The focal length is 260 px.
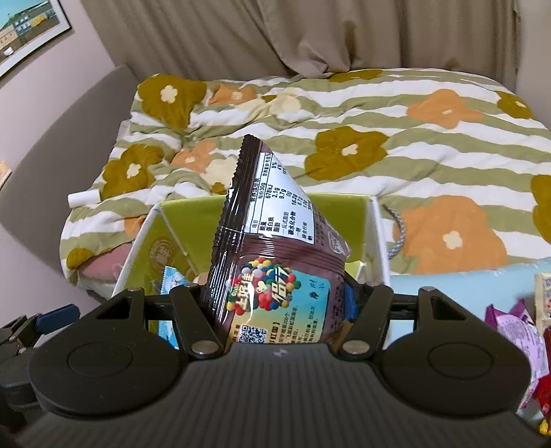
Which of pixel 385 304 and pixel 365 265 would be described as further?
pixel 365 265

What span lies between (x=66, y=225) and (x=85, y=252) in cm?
18.7

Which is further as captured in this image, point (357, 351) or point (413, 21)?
point (413, 21)

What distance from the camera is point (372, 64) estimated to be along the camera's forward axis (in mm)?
988

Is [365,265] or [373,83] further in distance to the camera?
[373,83]

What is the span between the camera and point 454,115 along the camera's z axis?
0.647m

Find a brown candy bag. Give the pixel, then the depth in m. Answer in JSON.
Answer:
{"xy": [272, 248], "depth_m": 0.100}

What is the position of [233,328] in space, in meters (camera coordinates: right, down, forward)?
(-0.017, 0.044, 0.090)

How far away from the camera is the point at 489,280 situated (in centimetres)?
23.7

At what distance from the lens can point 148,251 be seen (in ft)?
0.869

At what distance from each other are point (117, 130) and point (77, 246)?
0.700 meters

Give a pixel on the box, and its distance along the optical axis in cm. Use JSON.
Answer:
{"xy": [165, 241], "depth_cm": 29.0}

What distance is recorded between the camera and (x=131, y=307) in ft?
0.238

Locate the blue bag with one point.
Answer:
[170, 279]

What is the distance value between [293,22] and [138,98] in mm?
736

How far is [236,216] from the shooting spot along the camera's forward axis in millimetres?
103

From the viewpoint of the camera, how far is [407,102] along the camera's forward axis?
0.749 m

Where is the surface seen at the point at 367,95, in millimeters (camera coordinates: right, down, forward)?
(317, -425, 815)

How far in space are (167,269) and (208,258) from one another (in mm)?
69

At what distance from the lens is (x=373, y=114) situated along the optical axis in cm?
75.5
